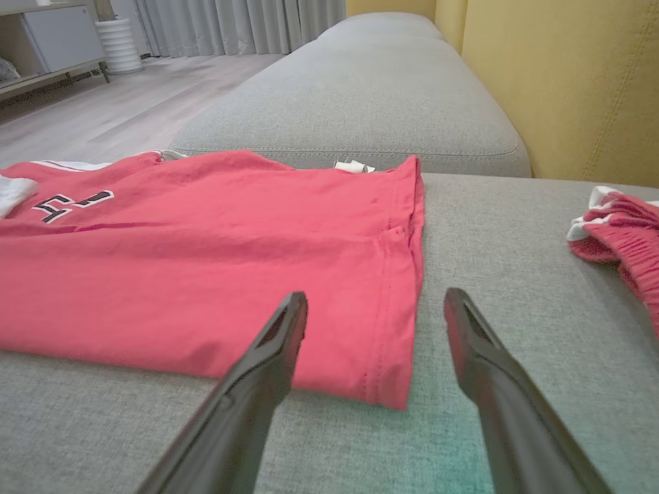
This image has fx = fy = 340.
Find the distance between the yellow backrest located at x=617, y=82 and the camera. Answer in centimeters.
Answer:
33.5 cm
Find the distance between the point at x=119, y=421 and the camera. Answer in centimeters.
Answer:
12.9 cm
Find the distance between the garment located at x=205, y=274 and the camera. Answer in centimeters.
Answer:
18.7 cm
